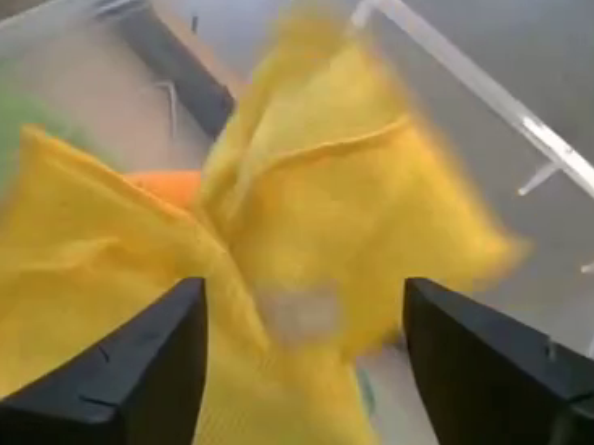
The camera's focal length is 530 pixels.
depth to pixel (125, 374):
6.4 centimeters.
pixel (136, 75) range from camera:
33.7 centimeters.
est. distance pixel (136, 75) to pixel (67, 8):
7.1 centimeters.
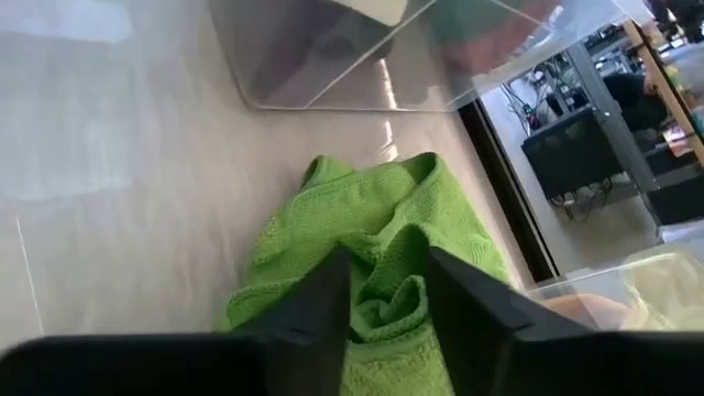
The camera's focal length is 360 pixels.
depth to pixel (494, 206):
32.4 centimeters.
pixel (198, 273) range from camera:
15.0 centimeters.
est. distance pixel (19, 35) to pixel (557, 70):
341.8 centimeters.
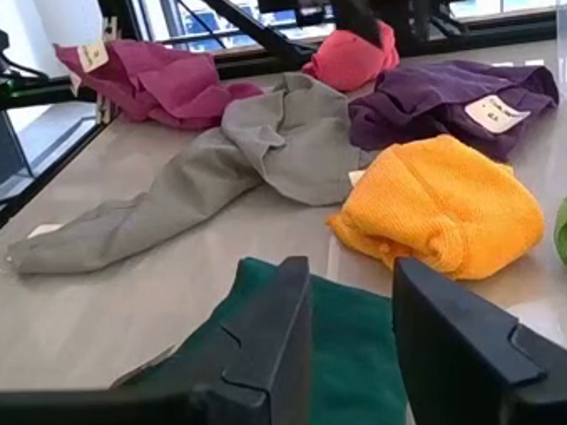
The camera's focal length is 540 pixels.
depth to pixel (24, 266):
42.2 centimeters.
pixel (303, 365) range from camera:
8.6 centimeters.
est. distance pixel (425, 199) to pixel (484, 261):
4.8 centimeters.
